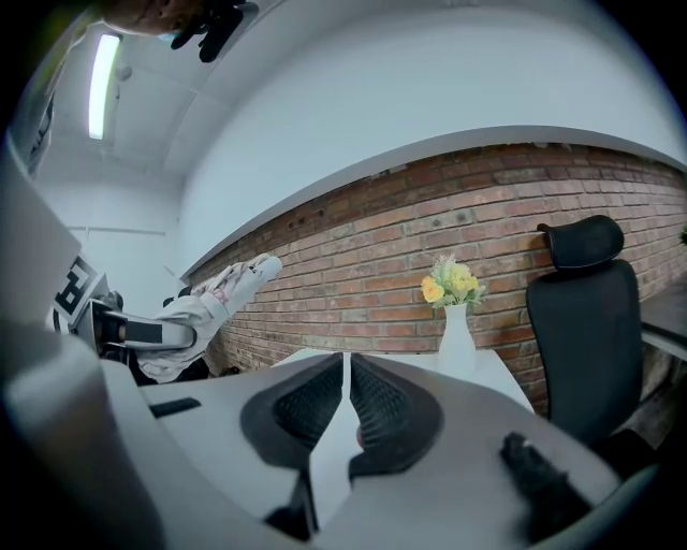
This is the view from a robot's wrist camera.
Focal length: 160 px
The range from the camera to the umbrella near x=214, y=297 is 17.9 cm.
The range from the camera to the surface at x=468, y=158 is 42.5 cm.
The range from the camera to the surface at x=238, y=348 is 113.1 cm.
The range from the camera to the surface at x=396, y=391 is 6.4 cm.
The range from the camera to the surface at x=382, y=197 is 58.2 cm.
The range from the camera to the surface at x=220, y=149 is 96.4 cm.
